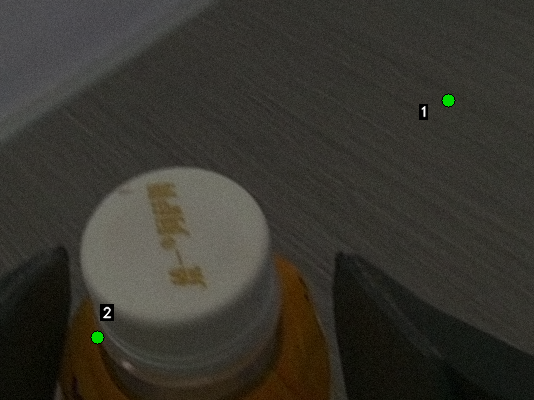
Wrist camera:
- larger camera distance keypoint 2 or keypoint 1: keypoint 1
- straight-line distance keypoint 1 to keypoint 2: 33.6 cm
